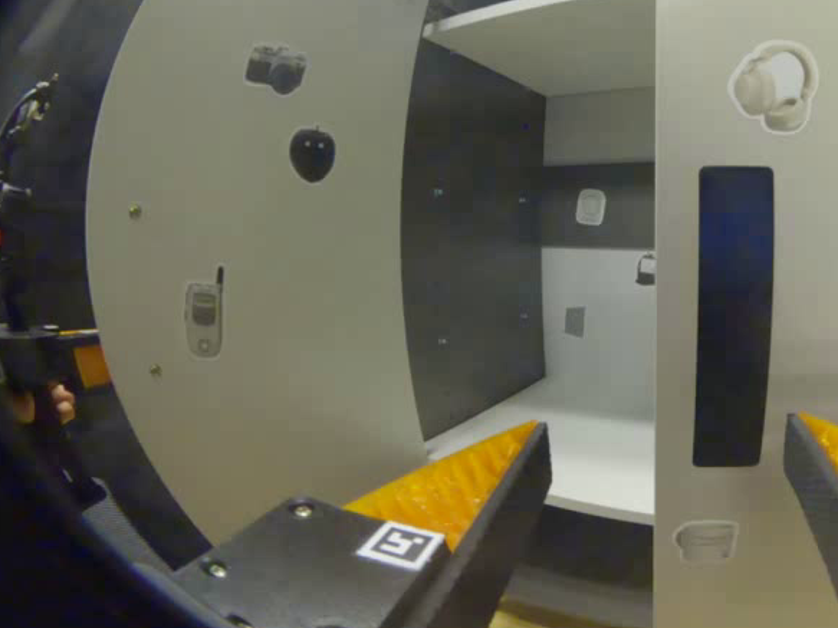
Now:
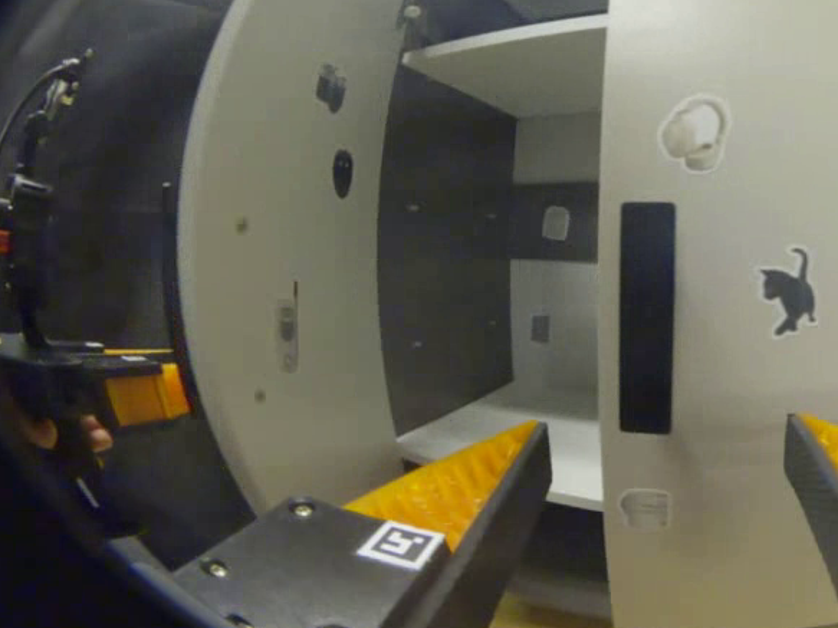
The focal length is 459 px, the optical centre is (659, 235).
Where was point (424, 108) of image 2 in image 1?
[448, 84]
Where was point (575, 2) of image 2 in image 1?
out of view
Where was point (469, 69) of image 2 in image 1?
[494, 41]
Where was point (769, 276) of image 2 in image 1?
out of view
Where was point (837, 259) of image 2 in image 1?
out of view
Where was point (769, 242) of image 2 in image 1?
out of view
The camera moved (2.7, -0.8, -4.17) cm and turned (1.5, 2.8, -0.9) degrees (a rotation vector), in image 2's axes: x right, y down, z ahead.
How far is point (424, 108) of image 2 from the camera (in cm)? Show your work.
In image 1: (448, 84)
Lens distortion: too large to triangulate
Depth by eye ≈ 43.0 cm
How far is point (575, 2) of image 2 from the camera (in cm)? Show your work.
In image 1: out of view, so can't triangulate
Depth by eye ≈ 54.8 cm
